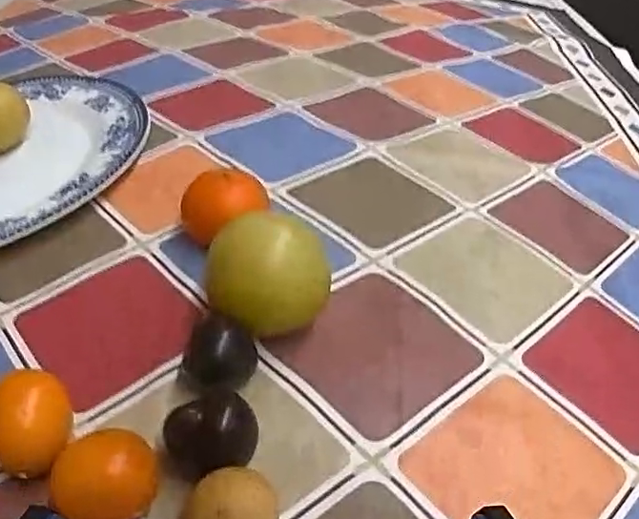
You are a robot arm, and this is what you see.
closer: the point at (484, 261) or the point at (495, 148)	the point at (484, 261)
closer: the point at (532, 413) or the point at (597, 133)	the point at (532, 413)
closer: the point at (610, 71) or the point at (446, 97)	the point at (446, 97)
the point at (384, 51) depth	0.489m
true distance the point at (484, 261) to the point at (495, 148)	0.122m
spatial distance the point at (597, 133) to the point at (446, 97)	0.121m
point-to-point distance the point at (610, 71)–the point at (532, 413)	0.477m
